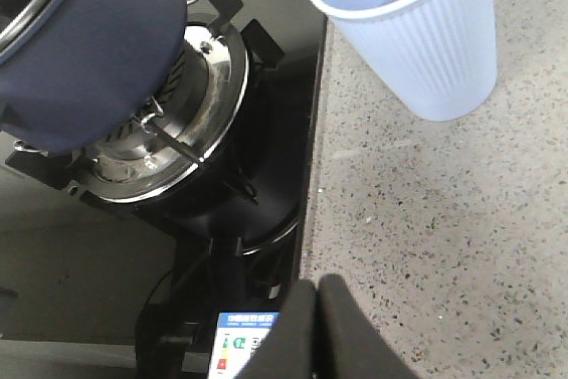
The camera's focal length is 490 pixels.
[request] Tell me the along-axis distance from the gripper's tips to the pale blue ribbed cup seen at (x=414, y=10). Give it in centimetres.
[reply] Estimated 11.6 cm.
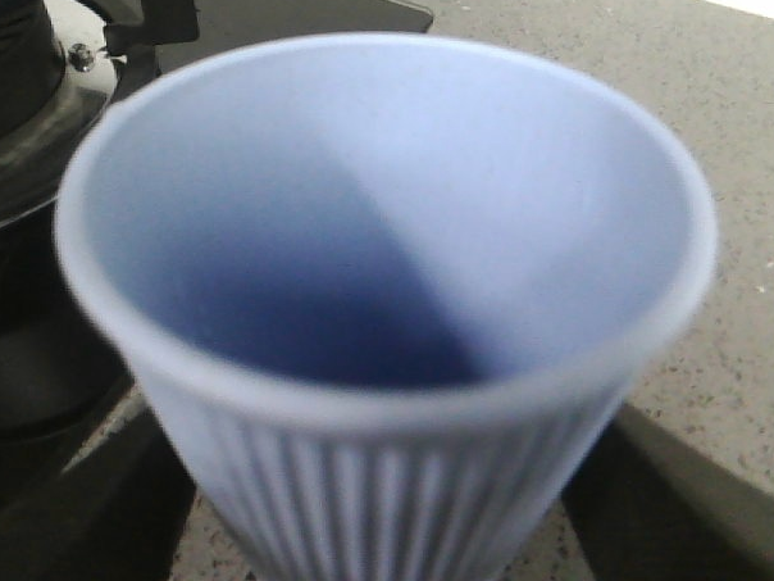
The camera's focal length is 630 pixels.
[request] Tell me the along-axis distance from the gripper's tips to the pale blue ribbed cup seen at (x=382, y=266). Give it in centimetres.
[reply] Estimated 3.6 cm.
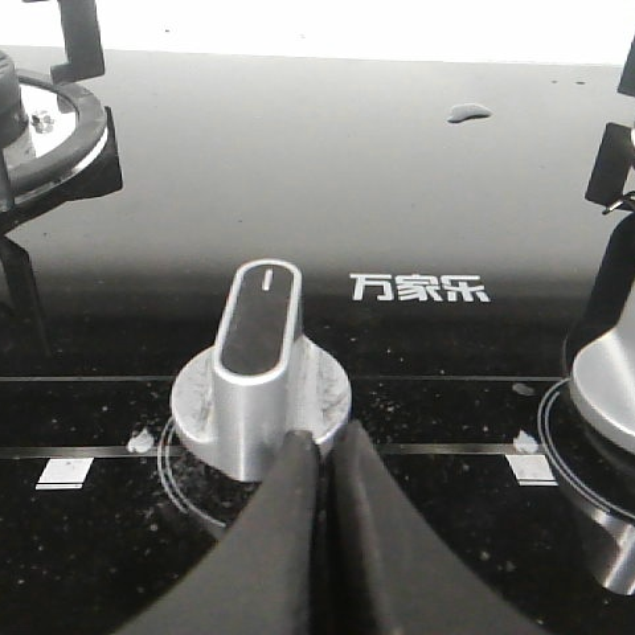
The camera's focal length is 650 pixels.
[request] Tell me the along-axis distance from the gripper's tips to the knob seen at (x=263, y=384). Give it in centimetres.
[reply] Estimated 1.6 cm.
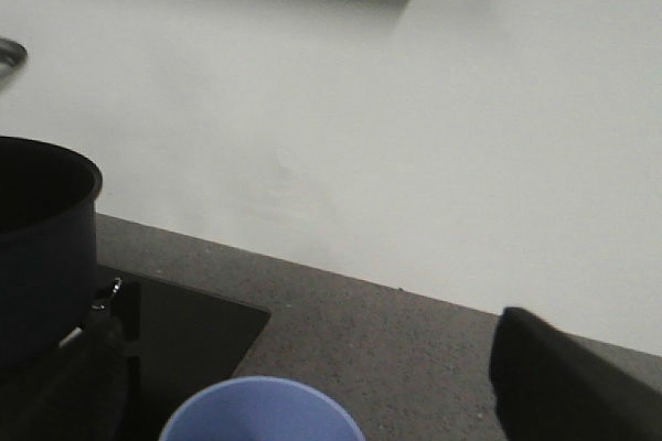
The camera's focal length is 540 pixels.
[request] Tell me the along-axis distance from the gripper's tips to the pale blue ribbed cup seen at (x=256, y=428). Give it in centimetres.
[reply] Estimated 10.7 cm.
